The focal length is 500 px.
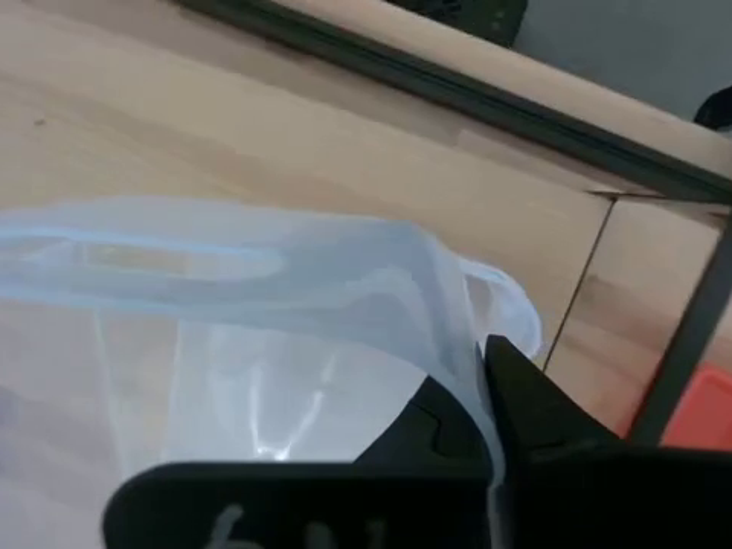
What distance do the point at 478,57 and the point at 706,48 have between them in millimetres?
921

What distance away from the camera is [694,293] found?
287mm

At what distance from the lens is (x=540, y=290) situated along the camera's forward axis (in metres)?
0.29

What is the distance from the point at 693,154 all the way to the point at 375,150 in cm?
18.6

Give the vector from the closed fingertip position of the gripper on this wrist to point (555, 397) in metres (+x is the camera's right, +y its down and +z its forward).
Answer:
(0.007, 0.000, -0.034)

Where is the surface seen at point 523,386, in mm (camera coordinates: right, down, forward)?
(26, 18, 78)

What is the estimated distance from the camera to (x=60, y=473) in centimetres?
44.1

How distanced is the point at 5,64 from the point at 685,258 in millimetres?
433

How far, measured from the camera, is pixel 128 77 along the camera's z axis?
0.30 meters

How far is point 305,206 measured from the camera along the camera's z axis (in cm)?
29.9

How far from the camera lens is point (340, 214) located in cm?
29.4

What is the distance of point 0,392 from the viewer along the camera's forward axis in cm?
43.2

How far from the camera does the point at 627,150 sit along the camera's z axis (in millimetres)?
268

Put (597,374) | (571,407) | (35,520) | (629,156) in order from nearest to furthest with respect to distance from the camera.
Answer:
1. (571,407)
2. (629,156)
3. (597,374)
4. (35,520)

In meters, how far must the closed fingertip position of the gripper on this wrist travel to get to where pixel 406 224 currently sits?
0.18

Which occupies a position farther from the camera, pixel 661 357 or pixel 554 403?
pixel 661 357

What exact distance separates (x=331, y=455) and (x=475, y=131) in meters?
0.23

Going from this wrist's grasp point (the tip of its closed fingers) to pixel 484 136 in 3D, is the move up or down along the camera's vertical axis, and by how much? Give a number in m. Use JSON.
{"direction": "up", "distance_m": 0.099}

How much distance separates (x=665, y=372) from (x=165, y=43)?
1.191 ft

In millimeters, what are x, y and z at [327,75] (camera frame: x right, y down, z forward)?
(-21, -113, 284)

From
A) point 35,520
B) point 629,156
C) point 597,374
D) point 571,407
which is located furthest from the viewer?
point 35,520

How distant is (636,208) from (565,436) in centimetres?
27.2

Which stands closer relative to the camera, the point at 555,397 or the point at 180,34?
the point at 555,397

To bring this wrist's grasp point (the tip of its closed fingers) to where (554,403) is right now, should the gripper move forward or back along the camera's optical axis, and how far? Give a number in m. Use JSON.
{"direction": "back", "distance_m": 0.037}

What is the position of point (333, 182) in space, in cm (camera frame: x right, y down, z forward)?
(-1.8, -5.4, 29.2)

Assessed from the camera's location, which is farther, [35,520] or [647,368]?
[35,520]

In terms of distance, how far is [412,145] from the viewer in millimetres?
283
